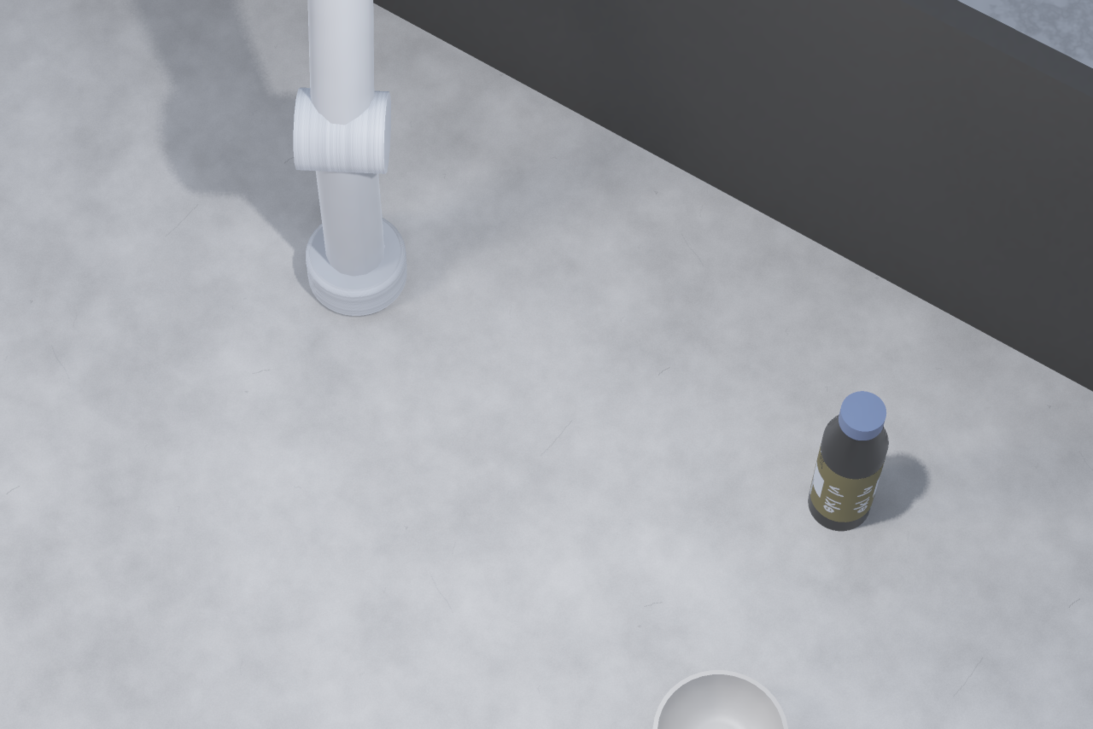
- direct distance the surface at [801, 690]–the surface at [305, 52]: 0.6 meters
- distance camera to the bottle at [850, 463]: 1.7 meters
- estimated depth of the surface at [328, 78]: 1.6 meters
